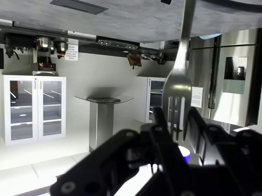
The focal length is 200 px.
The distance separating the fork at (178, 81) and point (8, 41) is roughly 3.58 meters.
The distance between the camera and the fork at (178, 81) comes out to 0.16 meters.
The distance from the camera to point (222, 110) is 2.91 meters.
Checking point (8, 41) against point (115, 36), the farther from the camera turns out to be point (8, 41).
